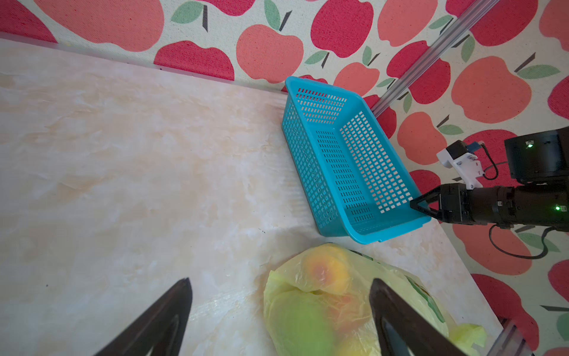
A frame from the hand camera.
How far are the tips of the gripper jaws from the plastic bag near 319,320? Answer in centimetres.
approx 17.8 cm

